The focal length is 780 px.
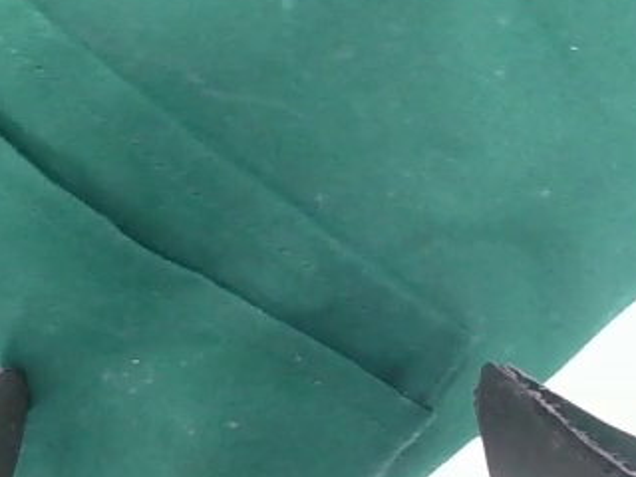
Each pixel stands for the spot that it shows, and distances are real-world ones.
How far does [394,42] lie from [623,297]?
3.20 inches

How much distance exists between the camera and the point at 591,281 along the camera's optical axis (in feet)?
0.576

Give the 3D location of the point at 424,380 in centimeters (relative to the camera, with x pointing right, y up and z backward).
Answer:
(2.3, -3.1, -17.0)

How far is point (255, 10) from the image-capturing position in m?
0.141

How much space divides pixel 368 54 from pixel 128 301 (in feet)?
0.219

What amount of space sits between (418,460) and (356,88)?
0.089 meters

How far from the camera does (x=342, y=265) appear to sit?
157 millimetres

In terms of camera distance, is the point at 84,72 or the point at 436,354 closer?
the point at 84,72

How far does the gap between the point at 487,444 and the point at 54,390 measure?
0.086 meters

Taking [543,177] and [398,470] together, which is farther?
[398,470]

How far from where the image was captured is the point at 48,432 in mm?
158

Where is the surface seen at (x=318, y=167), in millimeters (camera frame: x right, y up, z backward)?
(0, 14, -152)

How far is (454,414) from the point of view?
0.580 ft

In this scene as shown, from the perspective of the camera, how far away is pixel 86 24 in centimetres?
13.6

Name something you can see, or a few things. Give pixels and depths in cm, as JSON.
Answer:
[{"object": "wrap", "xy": [243, 42], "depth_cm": 14.2}]

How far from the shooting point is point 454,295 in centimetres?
16.5

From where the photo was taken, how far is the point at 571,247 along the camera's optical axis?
17.1 centimetres

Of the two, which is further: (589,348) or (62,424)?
(589,348)
